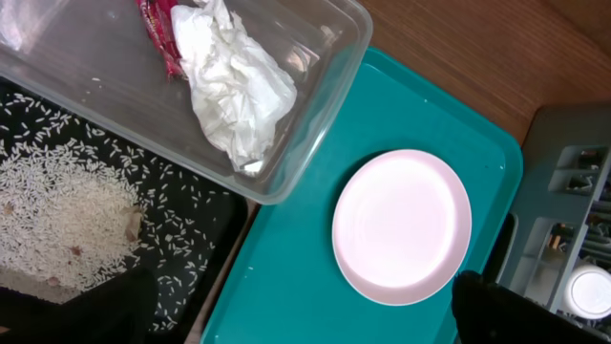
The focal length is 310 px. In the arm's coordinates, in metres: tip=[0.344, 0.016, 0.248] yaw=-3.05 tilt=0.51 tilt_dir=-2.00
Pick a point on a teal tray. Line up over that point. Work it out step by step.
Teal tray: pixel (289, 301)
Where the gripper would land: (243, 198)
Error right in the image ≈ 0.053 m
Error up in the image ≈ -0.120 m
Image right, in the arm's axes = (cos(yaw), sin(yaw)) = (cos(-3.05), sin(-3.05)) = (-0.996, -0.091)
Image up, in the arm's axes = (-sin(yaw), cos(yaw)) = (0.091, -0.996)
Move = error right × image right + error up × image up = 0.053 × (-0.996, -0.091) + (-0.120) × (0.091, -0.996) = (-0.064, 0.115) m
New position = tip + move = (0.344, 0.016) + (-0.064, 0.115) = (0.280, 0.131) m
Distance to move = √((-0.064)² + 0.115²) = 0.132 m
Lined up before moving (within 0.02 m)? 0.132 ≥ 0.02, so no
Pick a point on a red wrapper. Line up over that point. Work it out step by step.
Red wrapper: pixel (162, 17)
Where the gripper would land: (243, 198)
Error right in the image ≈ -0.075 m
Error up in the image ≈ 0.167 m
Image right, in the arm's axes = (cos(yaw), sin(yaw)) = (cos(-3.05), sin(-3.05)) = (-0.996, -0.091)
Image up, in the arm's axes = (-sin(yaw), cos(yaw)) = (0.091, -0.996)
Move = error right × image right + error up × image up = -0.075 × (-0.996, -0.091) + 0.167 × (0.091, -0.996) = (0.090, -0.160) m
New position = tip + move = (0.344, 0.016) + (0.090, -0.160) = (0.434, -0.144) m
Distance to move = √(0.090² + (-0.160)²) = 0.184 m
Lined up before moving (within 0.02 m)? 0.184 ≥ 0.02, so no
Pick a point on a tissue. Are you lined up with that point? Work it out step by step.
Tissue: pixel (242, 89)
Where the gripper would land: (243, 198)
Error right in the image ≈ -0.004 m
Error up in the image ≈ 0.110 m
Image right, in the arm's axes = (cos(yaw), sin(yaw)) = (cos(-3.05), sin(-3.05)) = (-0.996, -0.091)
Image up, in the arm's axes = (-sin(yaw), cos(yaw)) = (0.091, -0.996)
Move = error right × image right + error up × image up = -0.004 × (-0.996, -0.091) + 0.110 × (0.091, -0.996) = (0.014, -0.109) m
New position = tip + move = (0.344, 0.016) + (0.014, -0.109) = (0.358, -0.093) m
Distance to move = √(0.014² + (-0.109)²) = 0.110 m
Lined up (within 0.02 m)? 0.110 ≥ 0.02, so no
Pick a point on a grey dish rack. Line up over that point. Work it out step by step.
Grey dish rack: pixel (560, 208)
Where the gripper would land: (243, 198)
Error right in the image ≈ 0.363 m
Error up in the image ≈ -0.011 m
Image right, in the arm's axes = (cos(yaw), sin(yaw)) = (cos(-3.05), sin(-3.05)) = (-0.996, -0.091)
Image up, in the arm's axes = (-sin(yaw), cos(yaw)) = (0.091, -0.996)
Move = error right × image right + error up × image up = 0.363 × (-0.996, -0.091) + (-0.011) × (0.091, -0.996) = (-0.363, -0.022) m
New position = tip + move = (0.344, 0.016) + (-0.363, -0.022) = (-0.019, -0.006) m
Distance to move = √((-0.363)² + (-0.022)²) = 0.364 m
Lined up before moving (within 0.02 m)? 0.364 ≥ 0.02, so no
